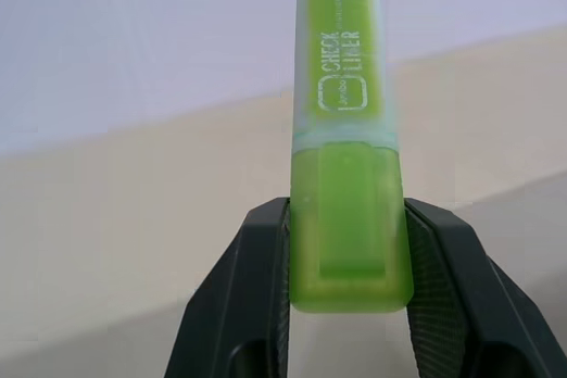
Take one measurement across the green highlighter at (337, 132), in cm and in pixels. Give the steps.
Physical size ≈ 2.4 cm
Edge pixels: (293, 133), (396, 132)
Apparent size = sqrt((396 - 293)^2 + (133 - 132)^2) = 103 px
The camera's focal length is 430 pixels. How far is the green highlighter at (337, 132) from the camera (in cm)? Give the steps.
Distance from the camera = focal length * physical size / apparent size = 430 * 2.4 / 103 = 10.0 cm
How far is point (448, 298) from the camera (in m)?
0.066
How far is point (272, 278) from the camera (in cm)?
6.7
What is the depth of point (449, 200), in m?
0.300
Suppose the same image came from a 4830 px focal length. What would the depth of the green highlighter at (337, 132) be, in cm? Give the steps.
Distance from the camera = focal length * physical size / apparent size = 4830 * 2.4 / 103 = 112.5 cm
